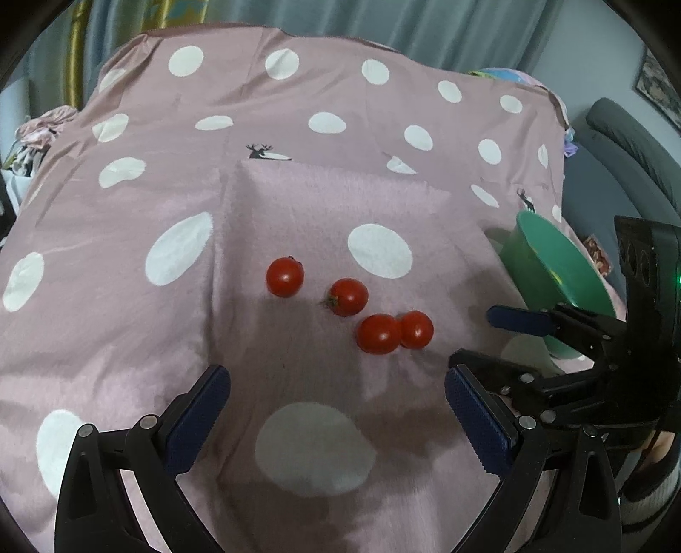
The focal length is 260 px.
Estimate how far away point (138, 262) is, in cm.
16.8
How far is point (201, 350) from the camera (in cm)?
12.3
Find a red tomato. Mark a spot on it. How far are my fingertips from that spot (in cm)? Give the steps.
Where the fingertips would meet: pixel (337, 359), depth ≈ 13.1 cm
Red tomato: pixel (284, 277), depth ≈ 18.0 cm
Ahead = object depth − fingertip depth = 18.0 − 13.1 = 4.9 cm
Right of the fingertips ≈ -3.7 cm
Down from the fingertips ≈ -4.4 cm
Distance = √(ahead² + right² + down²) = √(4.9² + (-3.7)² + (-4.4)²) = 7.6 cm
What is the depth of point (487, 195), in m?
0.440
